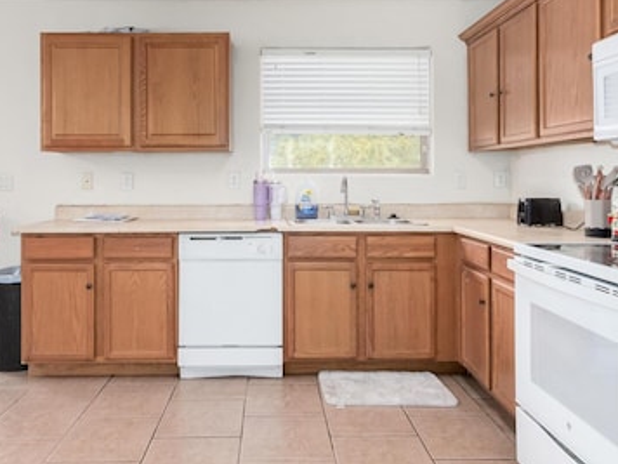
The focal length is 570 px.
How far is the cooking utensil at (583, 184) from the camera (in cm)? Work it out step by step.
Opposite edges: (583, 164), (585, 200)
Actual span: about 18.7 cm
Span in the image = sqrt((585 - 583)^2 + (200 - 164)^2) = 36 px
Depth = focal length * actual span / span in the image = 570 * 18.7 / 36 = 296.1 cm
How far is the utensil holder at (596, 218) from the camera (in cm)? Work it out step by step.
Opposite edges: (596, 199), (596, 237)
Actual span: about 17.8 cm
Span in the image = 237 - 199 = 38 px
Depth = focal length * actual span / span in the image = 570 * 17.8 / 38 = 267.0 cm
